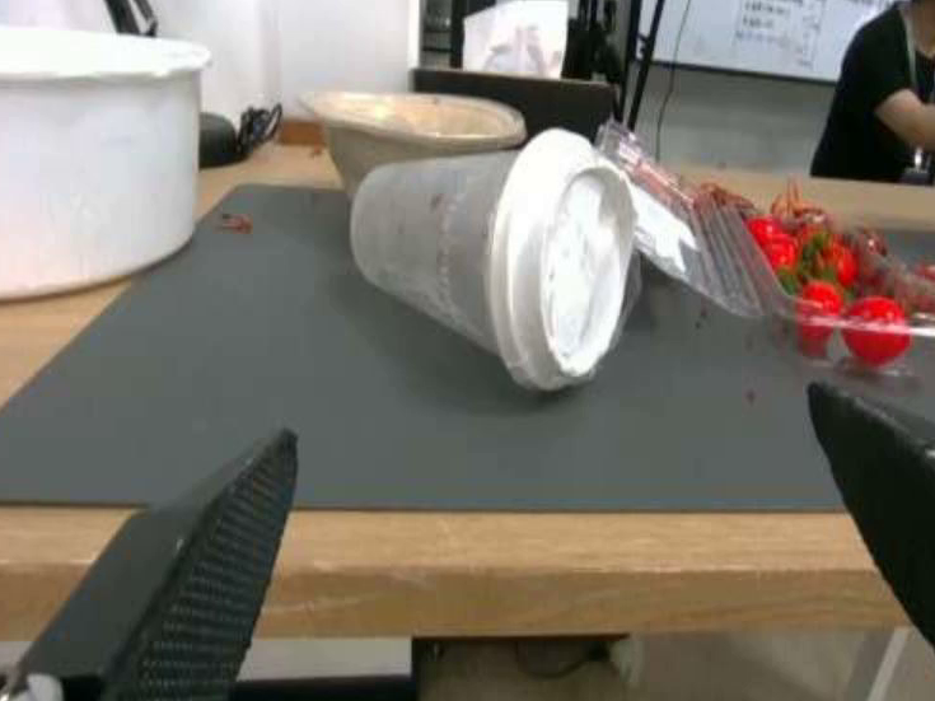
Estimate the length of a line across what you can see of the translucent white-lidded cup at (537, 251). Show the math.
Actual size ≈ 12.9 cm
Endpoints: (406, 162), (621, 308)
Size in pixels = √((621 - 406)² + (308 - 162)²) = 260 px
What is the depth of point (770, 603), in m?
0.226
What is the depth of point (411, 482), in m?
0.243
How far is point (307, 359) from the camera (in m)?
0.315
